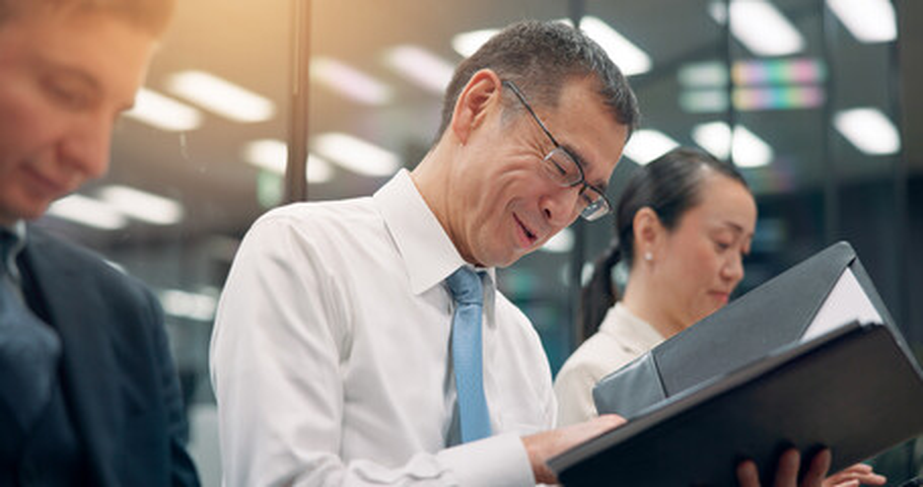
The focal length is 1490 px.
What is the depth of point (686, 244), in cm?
181.5
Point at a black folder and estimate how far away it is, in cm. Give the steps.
Pixel: (747, 331)
Opposite edges: (597, 404), (865, 274)
Size in the image = √((865 - 597)² + (404 - 274)²) = 298 px
True size ≈ 25.5 cm
Distance from the camera = focal length × true size / size in the image = 1490 × 25.5 / 298 = 127.5 cm
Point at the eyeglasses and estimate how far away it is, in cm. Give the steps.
Pixel: (566, 169)
Opposite edges: (506, 82), (599, 218)
Size in the image = √((599 - 506)² + (218 - 82)²) = 165 px
True size ≈ 14.9 cm
Distance from the camera = focal length × true size / size in the image = 1490 × 14.9 / 165 = 134.6 cm
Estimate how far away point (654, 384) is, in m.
1.276
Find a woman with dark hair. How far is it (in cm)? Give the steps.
Pixel: (662, 266)
Opposite edges: (560, 423), (725, 163)
Size in the image = √((725 - 560)² + (423 - 163)²) = 308 px
True size ≈ 37.6 cm
Distance from the camera = focal length × true size / size in the image = 1490 × 37.6 / 308 = 181.9 cm
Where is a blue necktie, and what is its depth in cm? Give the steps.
Pixel: (469, 354)
Opposite edges: (463, 268), (473, 439)
Size in the image = √((473 - 463)² + (439 - 268)²) = 171 px
True size ≈ 14.7 cm
Distance from the camera = focal length × true size / size in the image = 1490 × 14.7 / 171 = 128.1 cm
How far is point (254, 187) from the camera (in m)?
1.892
